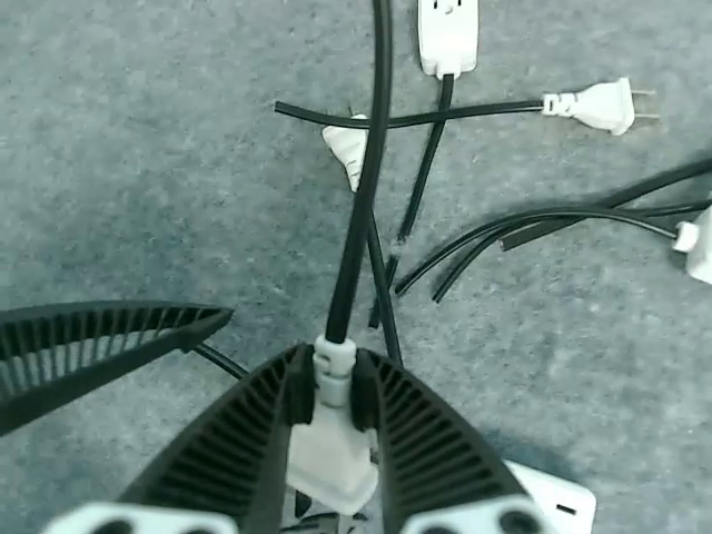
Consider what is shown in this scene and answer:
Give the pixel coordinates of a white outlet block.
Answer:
(547, 504)

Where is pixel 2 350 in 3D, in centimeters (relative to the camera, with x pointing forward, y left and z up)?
(11.3, 8.2, -1.9)

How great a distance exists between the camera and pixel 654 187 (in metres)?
0.217

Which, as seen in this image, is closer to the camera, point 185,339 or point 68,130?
point 185,339

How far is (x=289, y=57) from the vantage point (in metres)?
0.285

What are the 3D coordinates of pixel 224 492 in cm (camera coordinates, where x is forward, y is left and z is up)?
(8.1, 2.3, -3.6)

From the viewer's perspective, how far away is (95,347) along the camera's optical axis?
128mm

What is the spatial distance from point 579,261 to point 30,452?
0.277 meters

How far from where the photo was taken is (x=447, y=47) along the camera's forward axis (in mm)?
245

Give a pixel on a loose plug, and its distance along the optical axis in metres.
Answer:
(601, 106), 0.221 metres

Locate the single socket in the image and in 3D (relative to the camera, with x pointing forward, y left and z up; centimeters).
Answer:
(447, 25), at (24.6, -3.9, 11.9)

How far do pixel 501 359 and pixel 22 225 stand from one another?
10.86 inches

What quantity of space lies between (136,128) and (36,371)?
0.693 feet

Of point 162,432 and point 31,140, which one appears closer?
point 162,432

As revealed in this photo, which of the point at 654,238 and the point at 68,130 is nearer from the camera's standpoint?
the point at 654,238

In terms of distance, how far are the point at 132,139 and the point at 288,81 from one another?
0.097 m

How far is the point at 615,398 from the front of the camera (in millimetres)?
199

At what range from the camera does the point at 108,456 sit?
24.0cm

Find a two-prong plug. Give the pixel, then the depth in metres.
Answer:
(328, 439), 0.125 metres

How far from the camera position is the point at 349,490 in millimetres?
126

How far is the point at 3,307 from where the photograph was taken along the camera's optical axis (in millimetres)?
277
